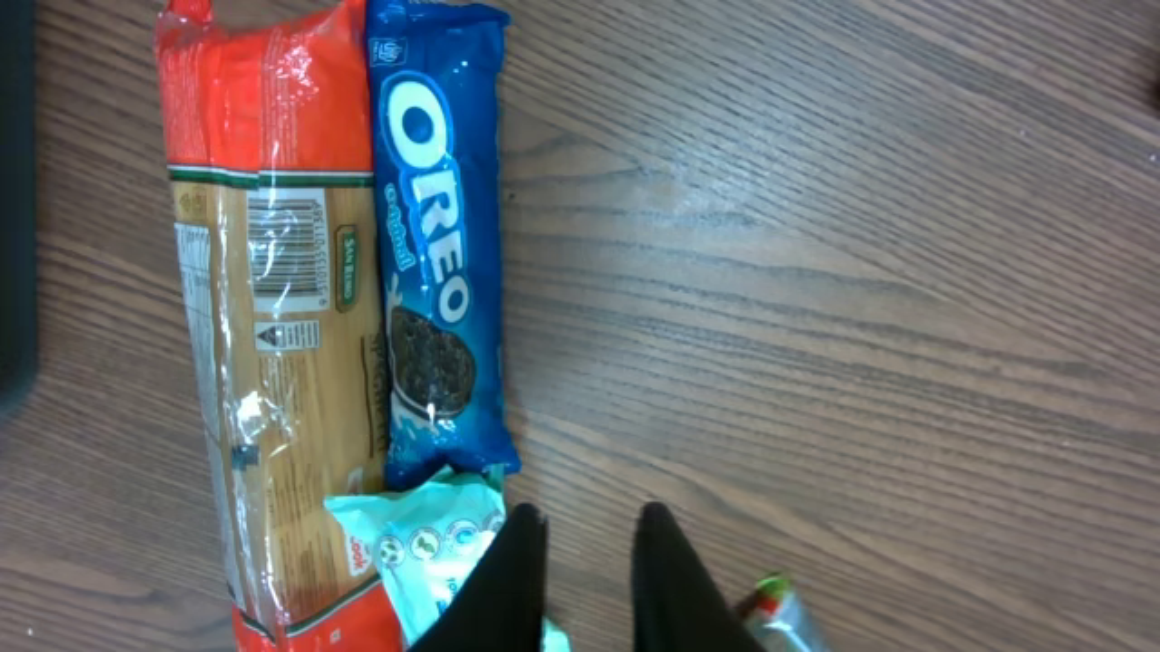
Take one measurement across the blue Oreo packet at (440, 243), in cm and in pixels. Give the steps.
Physical size: about 4.4 cm
Opposite edges: (381, 245), (499, 242)
Size in pixels = sqrt((499 - 381)^2 + (245 - 242)^2) = 118 px
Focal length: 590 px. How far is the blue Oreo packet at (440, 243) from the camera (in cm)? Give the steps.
Depth = focal length * physical size / size in pixels = 590 * 4.4 / 118 = 22.0 cm
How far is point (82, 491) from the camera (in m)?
0.281
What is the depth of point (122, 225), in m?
0.249
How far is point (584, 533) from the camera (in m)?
0.293
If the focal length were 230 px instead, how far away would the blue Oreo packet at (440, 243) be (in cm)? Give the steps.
Depth = focal length * physical size / size in pixels = 230 * 4.4 / 118 = 8.6 cm
